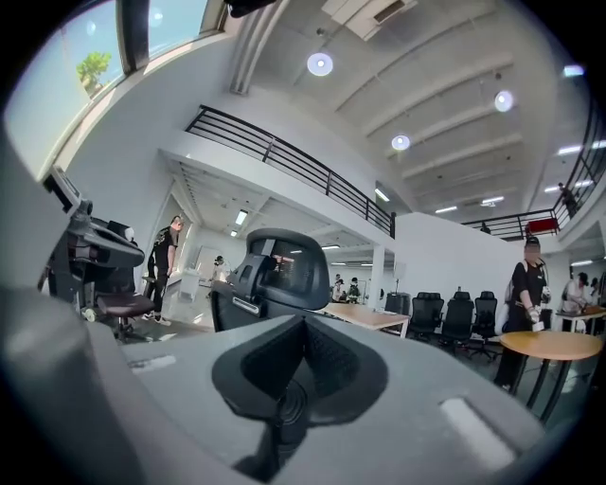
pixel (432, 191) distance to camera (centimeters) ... 531.5
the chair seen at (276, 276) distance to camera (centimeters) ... 36.4
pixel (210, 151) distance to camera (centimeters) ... 164.3
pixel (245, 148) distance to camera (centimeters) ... 211.2
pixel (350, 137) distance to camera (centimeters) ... 364.5
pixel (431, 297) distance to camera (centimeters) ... 233.0
